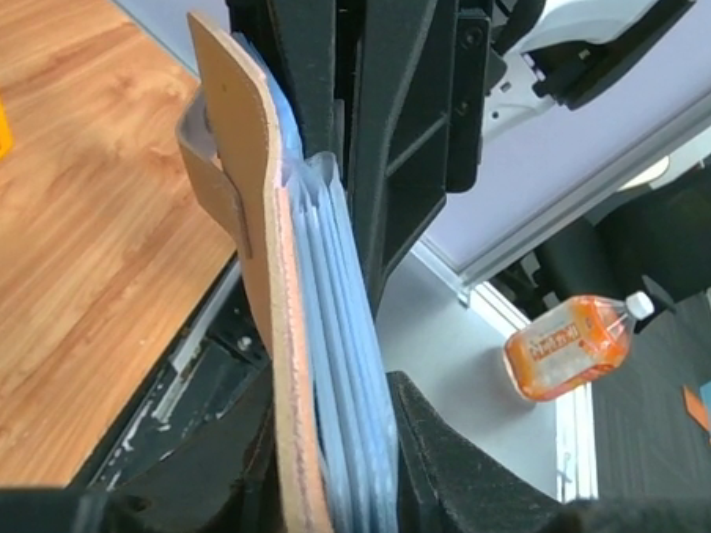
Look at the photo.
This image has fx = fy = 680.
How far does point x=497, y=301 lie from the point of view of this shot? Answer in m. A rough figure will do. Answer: 1.03
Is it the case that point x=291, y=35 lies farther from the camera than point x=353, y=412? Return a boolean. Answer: True
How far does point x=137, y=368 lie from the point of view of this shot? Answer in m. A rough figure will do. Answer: 0.55
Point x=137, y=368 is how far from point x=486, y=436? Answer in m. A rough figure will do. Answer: 0.45
